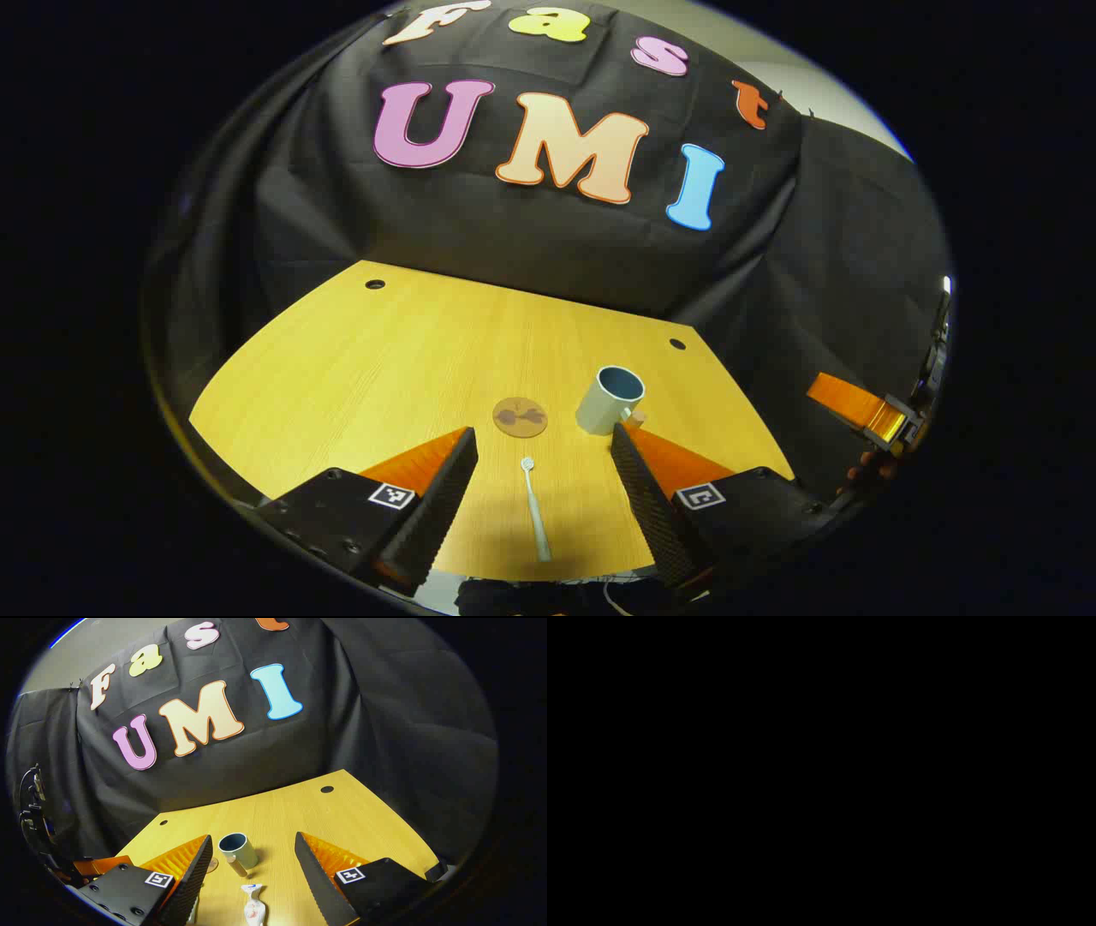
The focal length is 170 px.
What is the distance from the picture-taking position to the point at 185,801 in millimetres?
776

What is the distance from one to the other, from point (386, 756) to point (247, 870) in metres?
0.809

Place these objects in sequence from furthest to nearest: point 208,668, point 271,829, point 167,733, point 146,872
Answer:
1. point 167,733
2. point 208,668
3. point 271,829
4. point 146,872

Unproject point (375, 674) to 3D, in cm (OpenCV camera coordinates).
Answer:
(48.1, -47.6, 51.6)

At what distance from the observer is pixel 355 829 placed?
377mm

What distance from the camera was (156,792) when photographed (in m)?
0.724

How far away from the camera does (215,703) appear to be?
1.990 feet

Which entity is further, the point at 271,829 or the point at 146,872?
the point at 271,829

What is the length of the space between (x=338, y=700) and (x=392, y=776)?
1.673 feet

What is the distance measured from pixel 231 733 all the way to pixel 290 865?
0.588 metres

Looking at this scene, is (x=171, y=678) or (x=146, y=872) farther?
(x=171, y=678)

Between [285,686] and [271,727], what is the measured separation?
216 mm

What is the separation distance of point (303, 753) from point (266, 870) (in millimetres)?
566

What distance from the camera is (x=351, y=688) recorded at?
634 millimetres

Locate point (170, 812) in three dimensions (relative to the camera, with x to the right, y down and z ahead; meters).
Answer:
(-0.558, 0.263, 0.769)

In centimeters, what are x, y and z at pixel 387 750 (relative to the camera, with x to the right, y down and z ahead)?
(57.5, -10.9, 67.2)

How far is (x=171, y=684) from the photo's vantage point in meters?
0.537

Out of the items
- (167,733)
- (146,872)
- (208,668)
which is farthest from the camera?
(167,733)

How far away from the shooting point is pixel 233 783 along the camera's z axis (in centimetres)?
76.1

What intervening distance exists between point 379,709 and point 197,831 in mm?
989

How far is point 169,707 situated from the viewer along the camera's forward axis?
574 millimetres

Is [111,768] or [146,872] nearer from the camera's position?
[146,872]

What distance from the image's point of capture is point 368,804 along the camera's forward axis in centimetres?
45.3
